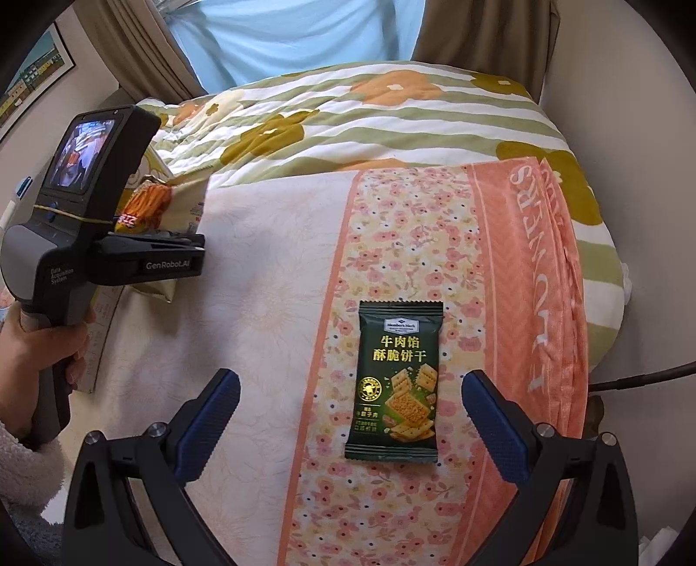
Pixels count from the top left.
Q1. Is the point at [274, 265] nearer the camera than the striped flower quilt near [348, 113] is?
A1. Yes

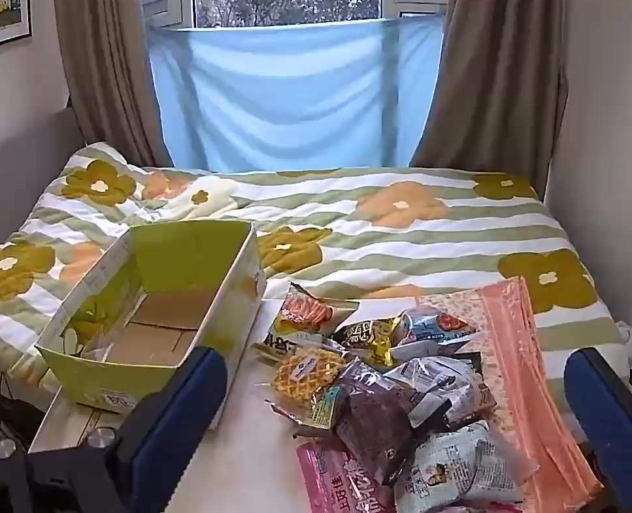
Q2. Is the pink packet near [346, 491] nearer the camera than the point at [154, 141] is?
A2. Yes

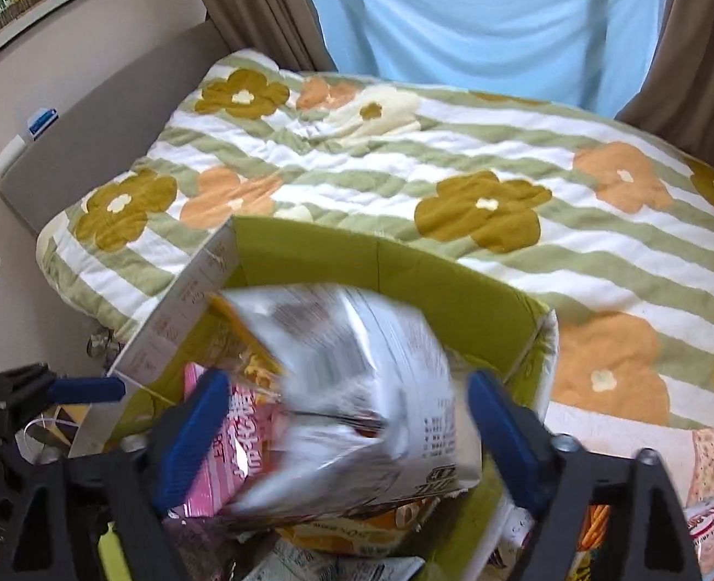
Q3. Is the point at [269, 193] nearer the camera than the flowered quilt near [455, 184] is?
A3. No

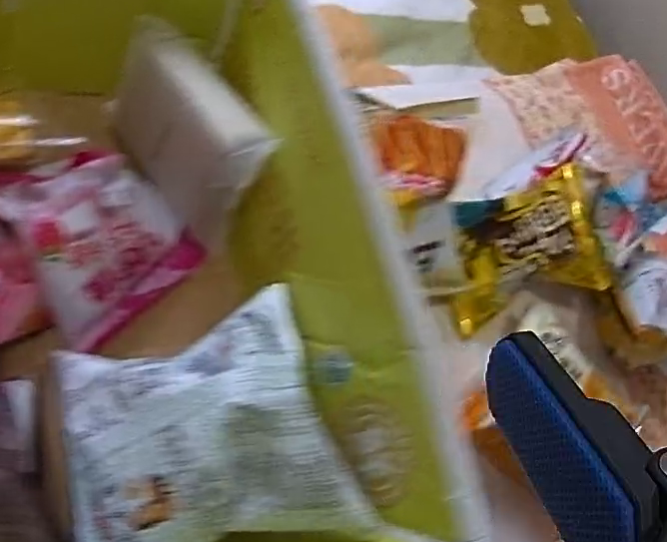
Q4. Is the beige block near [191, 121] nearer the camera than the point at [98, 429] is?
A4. No

